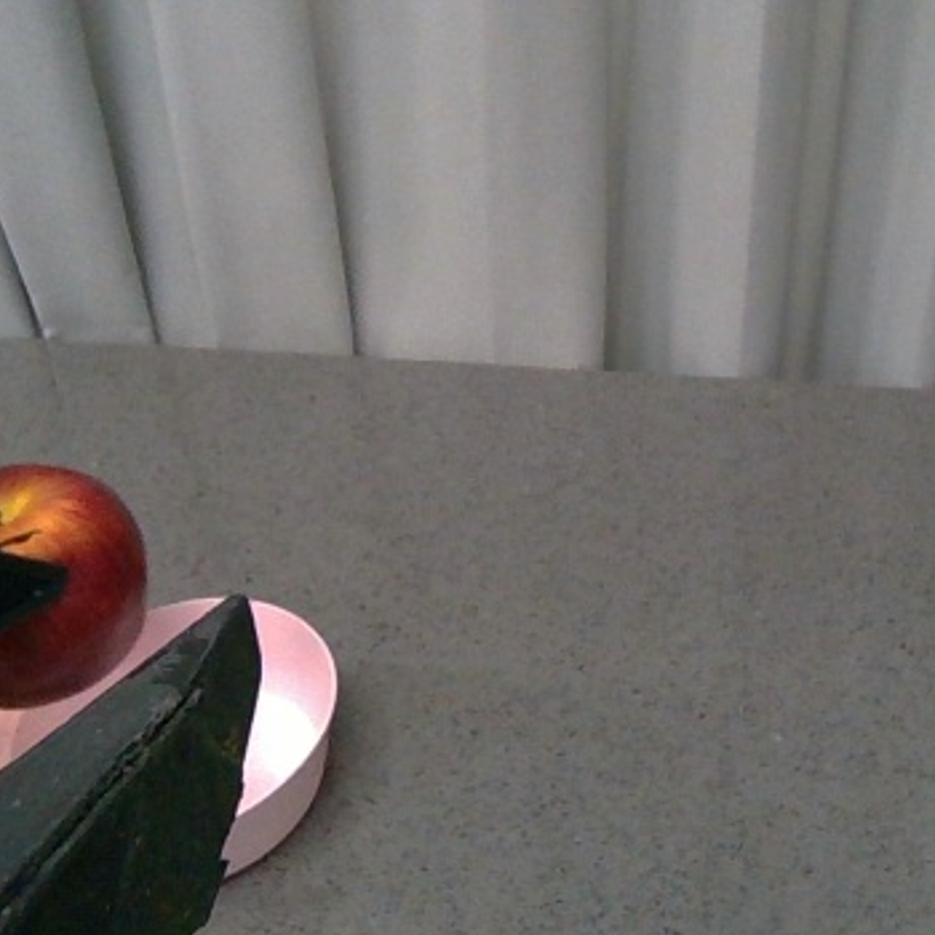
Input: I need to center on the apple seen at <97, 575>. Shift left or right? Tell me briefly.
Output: Left, I think.
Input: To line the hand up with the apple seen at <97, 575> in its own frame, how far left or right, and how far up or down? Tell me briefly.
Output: Move the gripper 17.2 centimetres left and 16.3 centimetres down.
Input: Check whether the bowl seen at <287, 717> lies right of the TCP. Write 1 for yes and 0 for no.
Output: 0
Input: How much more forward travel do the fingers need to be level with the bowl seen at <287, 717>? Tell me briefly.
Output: 23.2 centimetres forward.
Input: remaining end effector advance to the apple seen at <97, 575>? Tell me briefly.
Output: Approx. 19.8 centimetres.
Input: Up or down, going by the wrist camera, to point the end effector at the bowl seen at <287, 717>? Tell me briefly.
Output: Down, as the camera sees it.
